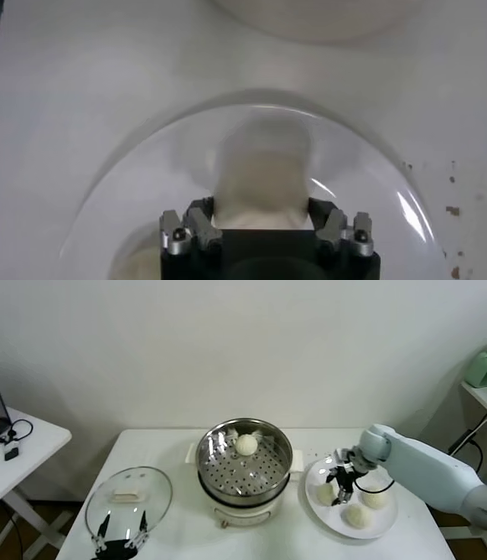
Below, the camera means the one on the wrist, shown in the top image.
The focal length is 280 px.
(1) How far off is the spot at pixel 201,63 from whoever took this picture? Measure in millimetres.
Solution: approximately 268 mm
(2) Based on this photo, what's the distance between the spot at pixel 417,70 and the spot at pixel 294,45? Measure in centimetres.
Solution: approximately 12.9 cm
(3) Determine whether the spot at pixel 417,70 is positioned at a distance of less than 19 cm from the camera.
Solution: no
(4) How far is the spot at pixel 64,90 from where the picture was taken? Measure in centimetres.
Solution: approximately 25.4 cm
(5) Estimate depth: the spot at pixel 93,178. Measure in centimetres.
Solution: approximately 24.3 cm
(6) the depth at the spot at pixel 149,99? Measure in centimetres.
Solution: approximately 25.8 cm
